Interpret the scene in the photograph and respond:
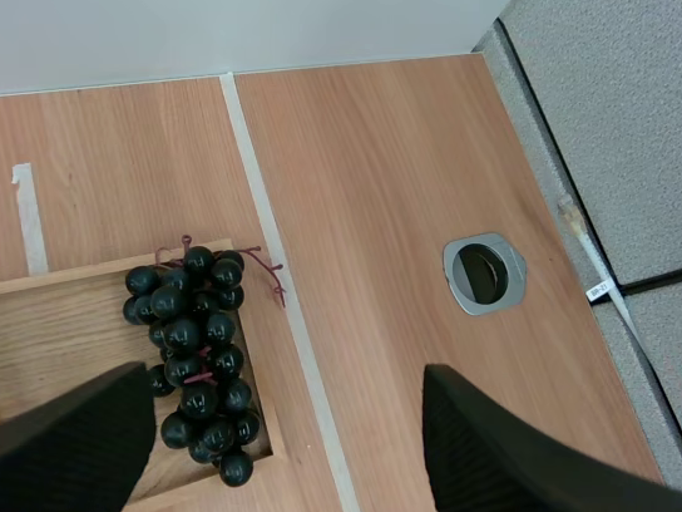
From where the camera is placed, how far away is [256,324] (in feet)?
1.199

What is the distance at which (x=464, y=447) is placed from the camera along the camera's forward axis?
0.085m

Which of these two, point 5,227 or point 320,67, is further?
point 320,67

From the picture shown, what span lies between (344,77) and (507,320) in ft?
0.880

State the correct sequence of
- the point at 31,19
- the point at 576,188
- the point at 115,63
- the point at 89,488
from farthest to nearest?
1. the point at 576,188
2. the point at 115,63
3. the point at 31,19
4. the point at 89,488

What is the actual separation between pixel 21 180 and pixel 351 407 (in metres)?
0.294

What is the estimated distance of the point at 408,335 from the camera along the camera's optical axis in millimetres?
397

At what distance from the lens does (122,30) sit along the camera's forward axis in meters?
0.343

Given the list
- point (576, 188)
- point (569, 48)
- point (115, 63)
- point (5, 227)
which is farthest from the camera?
point (576, 188)

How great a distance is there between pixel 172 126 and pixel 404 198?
20.5 centimetres

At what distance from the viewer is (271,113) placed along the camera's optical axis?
42.3 centimetres

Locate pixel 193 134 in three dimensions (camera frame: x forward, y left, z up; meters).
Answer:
(0.397, 0.121, 0.100)

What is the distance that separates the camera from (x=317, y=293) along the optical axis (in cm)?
38.6

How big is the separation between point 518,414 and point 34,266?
0.388 m

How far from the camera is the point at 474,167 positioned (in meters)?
0.465

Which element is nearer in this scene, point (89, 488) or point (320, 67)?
point (89, 488)

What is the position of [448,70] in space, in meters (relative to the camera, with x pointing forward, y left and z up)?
(0.491, -0.109, 0.189)

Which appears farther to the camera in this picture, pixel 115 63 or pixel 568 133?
pixel 568 133

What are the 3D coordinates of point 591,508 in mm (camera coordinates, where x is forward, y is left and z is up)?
(55, -28, -29)

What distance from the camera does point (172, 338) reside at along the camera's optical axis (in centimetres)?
28.3

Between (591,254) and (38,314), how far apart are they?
0.431 meters

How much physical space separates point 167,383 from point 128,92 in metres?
0.238

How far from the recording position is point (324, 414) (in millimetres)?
360
